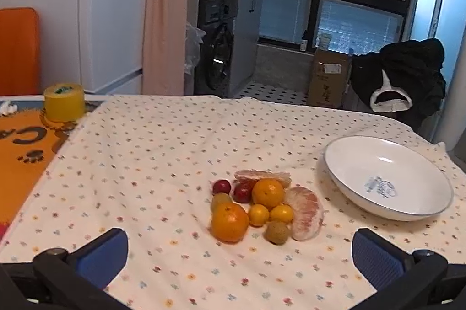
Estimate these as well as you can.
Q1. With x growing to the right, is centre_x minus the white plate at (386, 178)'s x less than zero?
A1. yes

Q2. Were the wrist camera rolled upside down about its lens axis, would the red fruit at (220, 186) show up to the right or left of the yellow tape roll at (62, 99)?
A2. left

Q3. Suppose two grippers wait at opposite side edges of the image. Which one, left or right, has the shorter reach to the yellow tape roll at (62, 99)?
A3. left

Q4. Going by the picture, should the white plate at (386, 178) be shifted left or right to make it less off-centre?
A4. left

